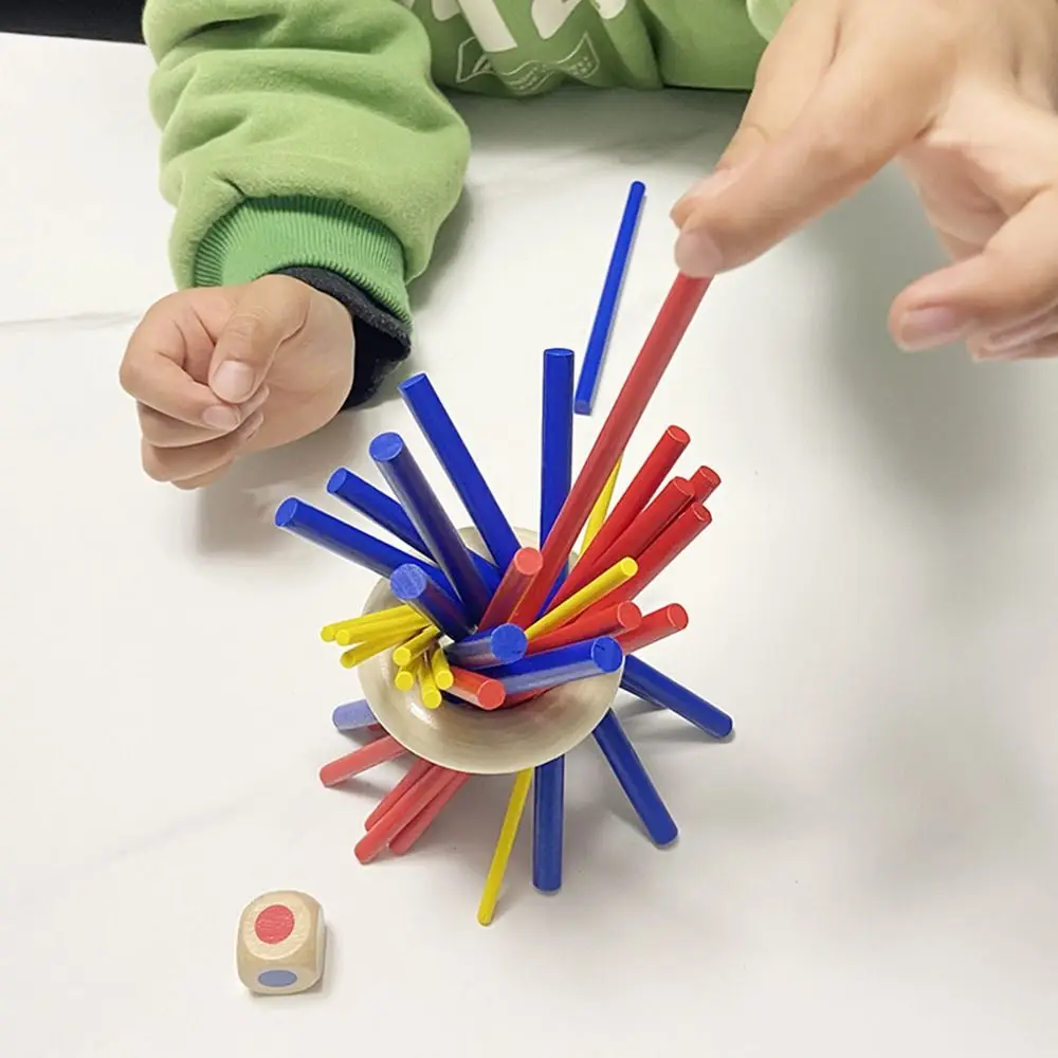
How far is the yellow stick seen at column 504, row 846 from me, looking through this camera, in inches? Around 21.4 inches.
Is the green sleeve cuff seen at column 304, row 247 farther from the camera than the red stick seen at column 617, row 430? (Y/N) Y
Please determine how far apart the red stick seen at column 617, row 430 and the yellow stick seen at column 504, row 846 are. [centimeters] About 13.3 centimeters, straight-line.
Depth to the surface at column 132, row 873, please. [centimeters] 55.3 centimeters or so.
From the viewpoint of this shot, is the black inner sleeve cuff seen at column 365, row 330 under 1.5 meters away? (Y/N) Y
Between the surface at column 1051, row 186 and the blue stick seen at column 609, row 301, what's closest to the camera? The surface at column 1051, row 186 sits closer.
